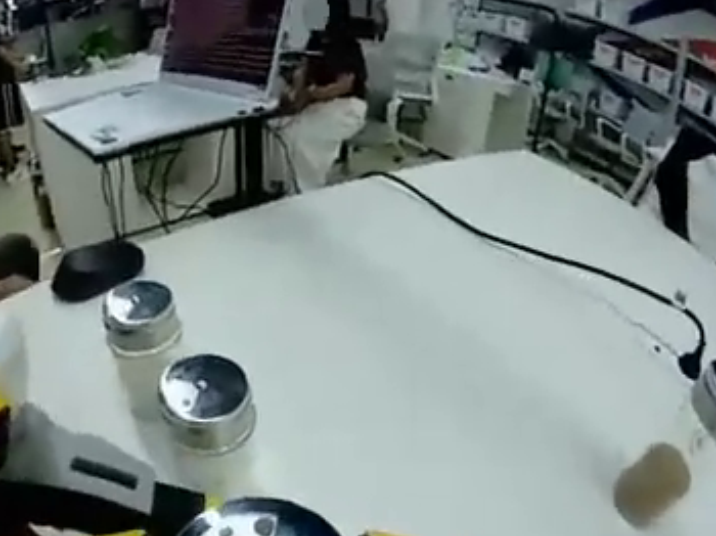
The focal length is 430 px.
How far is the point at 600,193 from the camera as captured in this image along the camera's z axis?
2.957 feet

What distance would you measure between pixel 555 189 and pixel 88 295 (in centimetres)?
84.6

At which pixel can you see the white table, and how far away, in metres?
(465,367), 0.347 metres

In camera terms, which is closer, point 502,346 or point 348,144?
point 502,346

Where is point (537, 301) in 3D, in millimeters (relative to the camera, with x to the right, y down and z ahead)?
(201, 29, 452)

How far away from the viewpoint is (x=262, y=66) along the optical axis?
1.770 ft

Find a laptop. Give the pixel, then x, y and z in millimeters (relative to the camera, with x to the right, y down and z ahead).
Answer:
(219, 29), at (-190, -389, 587)

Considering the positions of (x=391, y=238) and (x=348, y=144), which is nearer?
(x=391, y=238)

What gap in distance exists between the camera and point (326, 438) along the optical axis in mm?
268

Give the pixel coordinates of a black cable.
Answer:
[534, 252]

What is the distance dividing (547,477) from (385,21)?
5.692 meters

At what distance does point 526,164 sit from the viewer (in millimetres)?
947

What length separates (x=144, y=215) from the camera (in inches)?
75.94

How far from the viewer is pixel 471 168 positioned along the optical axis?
0.822 m

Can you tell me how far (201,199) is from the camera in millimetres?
2041

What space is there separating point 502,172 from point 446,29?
16.974 feet

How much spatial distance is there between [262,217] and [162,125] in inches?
6.75

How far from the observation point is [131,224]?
1.890 m

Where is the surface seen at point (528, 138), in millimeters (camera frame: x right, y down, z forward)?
(1704, -1295, 3857)

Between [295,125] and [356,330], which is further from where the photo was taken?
[295,125]
